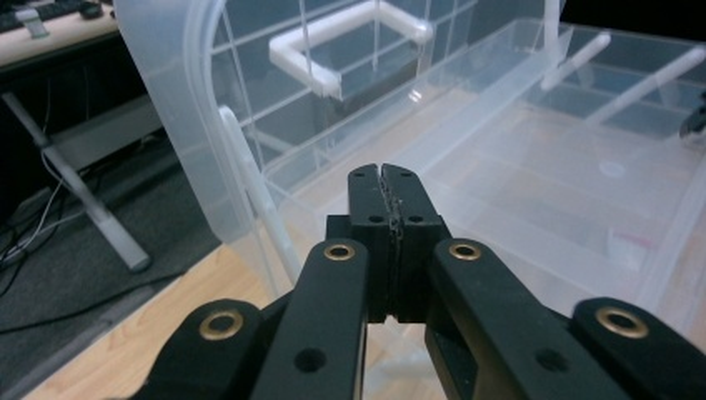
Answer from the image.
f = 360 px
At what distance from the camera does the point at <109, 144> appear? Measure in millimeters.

1391 millimeters

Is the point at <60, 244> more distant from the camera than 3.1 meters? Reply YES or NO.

NO

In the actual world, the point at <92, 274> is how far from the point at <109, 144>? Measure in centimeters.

49 centimeters

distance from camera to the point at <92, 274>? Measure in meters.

1.27 meters

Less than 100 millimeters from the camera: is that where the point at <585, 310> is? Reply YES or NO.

YES

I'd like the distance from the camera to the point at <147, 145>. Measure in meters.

1.87 meters

